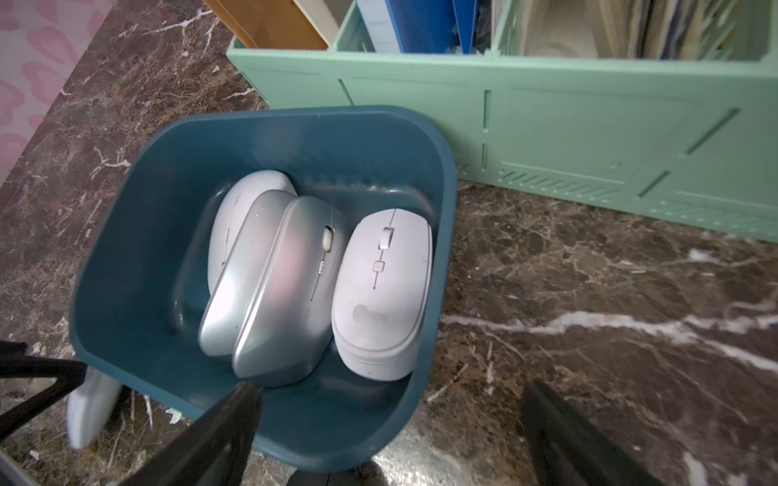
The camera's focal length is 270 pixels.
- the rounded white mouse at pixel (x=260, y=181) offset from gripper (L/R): left by 10 cm
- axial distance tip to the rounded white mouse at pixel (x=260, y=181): 15 cm
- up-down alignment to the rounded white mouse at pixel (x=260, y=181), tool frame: up by 3 cm
